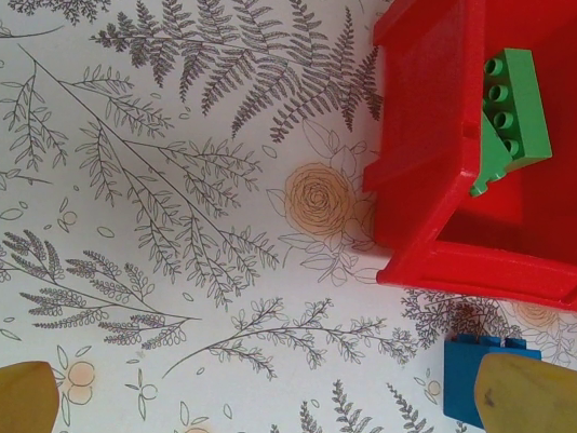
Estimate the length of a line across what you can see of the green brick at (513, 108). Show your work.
Real size ≈ 6.5 cm
Edge pixels: (502, 51), (525, 165)
Size in the image = √((525 − 502)² + (165 − 51)²) = 116 px
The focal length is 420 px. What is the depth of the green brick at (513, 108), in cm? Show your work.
Distance = focal length × real size / size in the image = 420 × 6.5 / 116 = 23.5 cm
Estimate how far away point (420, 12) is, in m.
0.205
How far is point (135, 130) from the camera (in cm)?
20.2
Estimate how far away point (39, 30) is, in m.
0.198
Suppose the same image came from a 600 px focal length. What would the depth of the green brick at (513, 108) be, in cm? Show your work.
Distance = focal length × real size / size in the image = 600 × 6.5 / 116 = 33.6 cm
